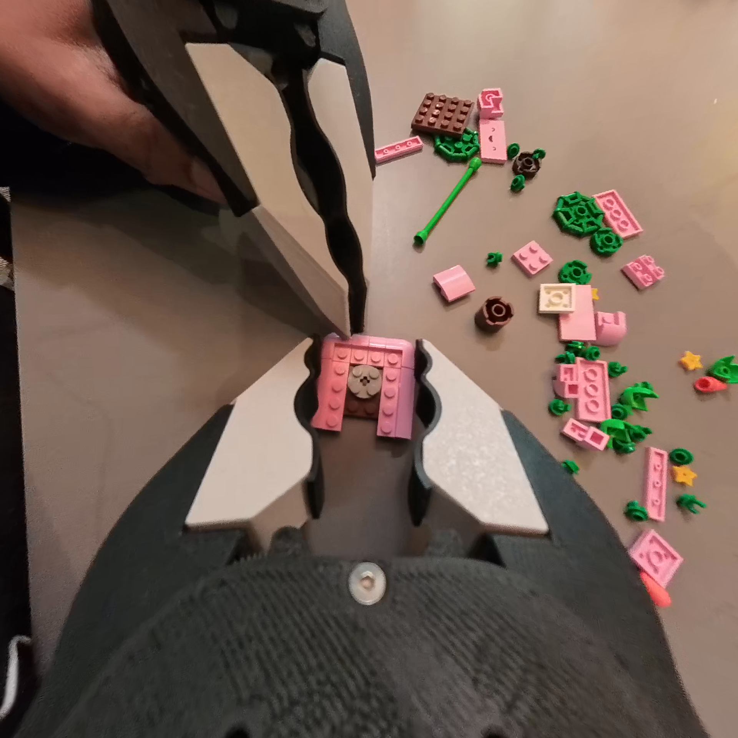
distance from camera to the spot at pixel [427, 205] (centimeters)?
The camera is 18.3 cm from the spot at pixel [427, 205].
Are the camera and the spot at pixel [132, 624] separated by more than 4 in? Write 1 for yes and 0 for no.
0
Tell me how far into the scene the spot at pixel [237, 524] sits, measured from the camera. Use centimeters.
I'd estimate 6.2 cm.
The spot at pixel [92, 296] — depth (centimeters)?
Close to 15.5 cm.
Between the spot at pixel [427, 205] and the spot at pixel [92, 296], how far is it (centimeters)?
Roughly 18.5 cm.
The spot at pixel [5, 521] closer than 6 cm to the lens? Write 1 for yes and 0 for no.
0
